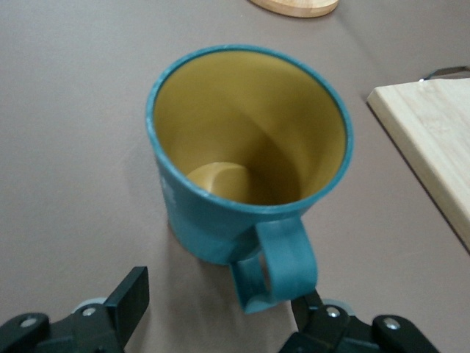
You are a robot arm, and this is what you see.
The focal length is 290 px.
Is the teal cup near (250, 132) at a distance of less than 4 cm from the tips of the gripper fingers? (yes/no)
no
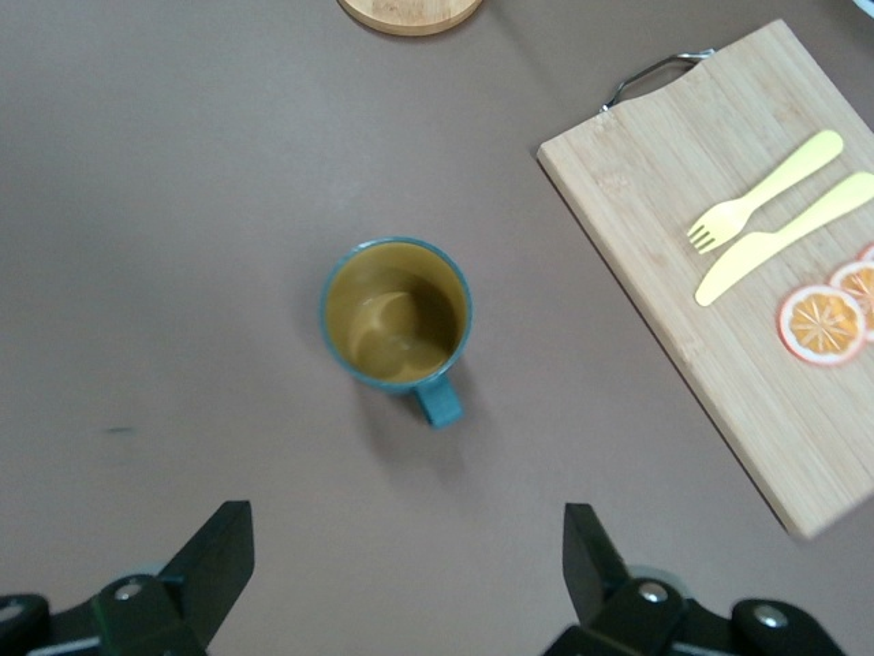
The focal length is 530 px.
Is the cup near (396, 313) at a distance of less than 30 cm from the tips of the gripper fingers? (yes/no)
yes
